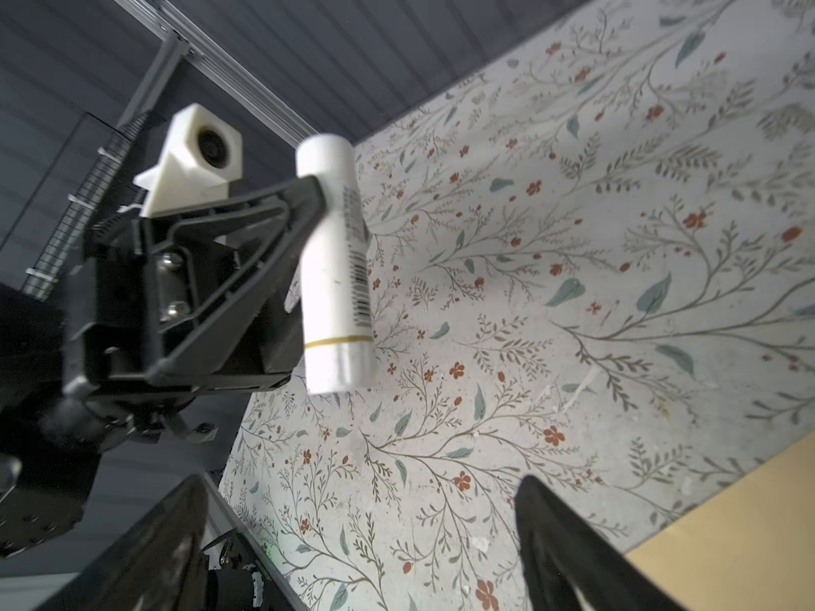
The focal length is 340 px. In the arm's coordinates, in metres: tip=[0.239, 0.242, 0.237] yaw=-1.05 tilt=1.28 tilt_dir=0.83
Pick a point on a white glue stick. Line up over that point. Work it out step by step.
White glue stick: pixel (335, 275)
Where the gripper would land: (613, 545)
Offset right in the picture ≈ 0.009 m (measured in the arm's xy plane; from this camera angle, the point appears left of the landing spot)
Offset up in the picture ≈ 0.058 m
Picture right, in the arm's axes = (cos(yaw), sin(yaw)) = (cos(-1.05), sin(-1.05)) = (0.498, -0.867)
Picture up, in the arm's axes = (-sin(yaw), cos(yaw)) = (0.867, 0.498)
Move = offset right × picture right + offset up × picture up = 0.009 × (0.498, -0.867) + 0.058 × (0.867, 0.498) = (0.055, 0.021) m
Target = tip + move = (0.239, 0.242) + (0.055, 0.021) = (0.294, 0.263) m
Distance to move = √(0.055² + 0.021²) = 0.059 m
Lined up before the move (within 0.02 m)? 0.059 ≥ 0.02, so no
